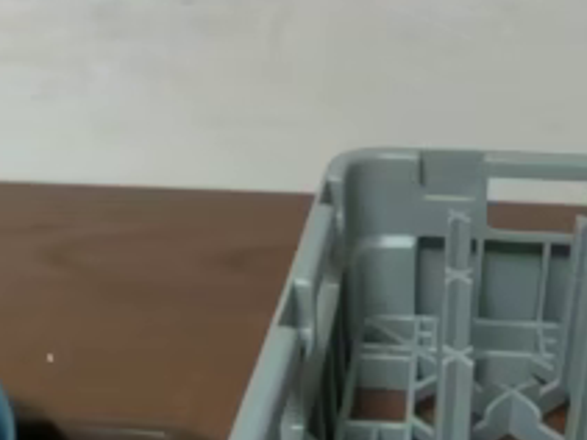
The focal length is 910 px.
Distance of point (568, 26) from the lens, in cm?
I'd say 54.9 cm.
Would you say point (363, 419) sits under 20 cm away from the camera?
no
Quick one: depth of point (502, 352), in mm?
About 404 mm from the camera.
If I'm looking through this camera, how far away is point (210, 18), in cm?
58.8 cm from the camera.
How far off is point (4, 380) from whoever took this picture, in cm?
That's 43.3 cm.
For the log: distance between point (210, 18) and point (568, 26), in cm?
roughly 22.1 cm
